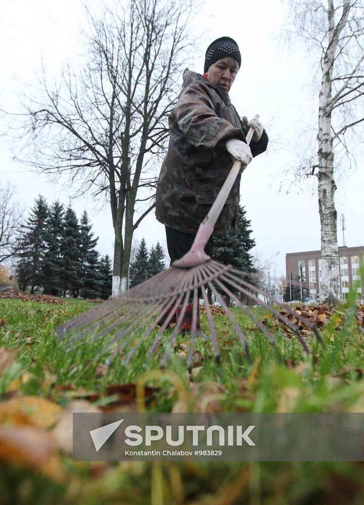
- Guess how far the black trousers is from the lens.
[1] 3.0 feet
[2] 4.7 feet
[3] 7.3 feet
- 3
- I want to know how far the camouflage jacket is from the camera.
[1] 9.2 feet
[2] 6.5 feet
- 2
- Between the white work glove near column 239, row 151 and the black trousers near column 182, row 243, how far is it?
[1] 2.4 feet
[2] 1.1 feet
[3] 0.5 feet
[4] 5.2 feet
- 1
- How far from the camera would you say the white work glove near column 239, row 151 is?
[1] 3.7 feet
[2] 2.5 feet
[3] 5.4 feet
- 3
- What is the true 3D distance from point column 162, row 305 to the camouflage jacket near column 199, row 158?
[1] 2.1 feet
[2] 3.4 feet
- 2
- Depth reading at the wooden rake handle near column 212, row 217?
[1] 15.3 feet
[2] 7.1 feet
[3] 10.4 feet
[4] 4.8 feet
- 4
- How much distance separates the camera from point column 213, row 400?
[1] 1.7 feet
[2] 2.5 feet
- 2
